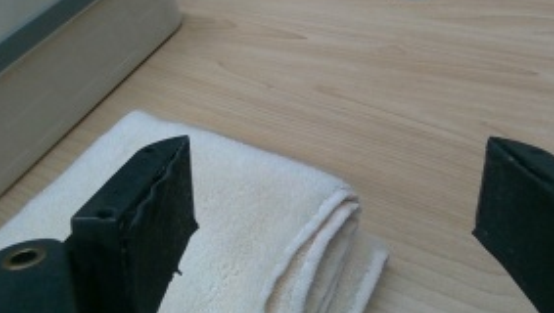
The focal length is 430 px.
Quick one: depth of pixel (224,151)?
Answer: 21.1 cm
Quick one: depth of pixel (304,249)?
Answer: 17.5 cm
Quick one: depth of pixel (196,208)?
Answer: 20.3 cm
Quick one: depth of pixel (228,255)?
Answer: 19.1 cm
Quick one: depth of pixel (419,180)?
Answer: 23.9 cm
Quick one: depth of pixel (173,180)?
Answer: 8.8 cm
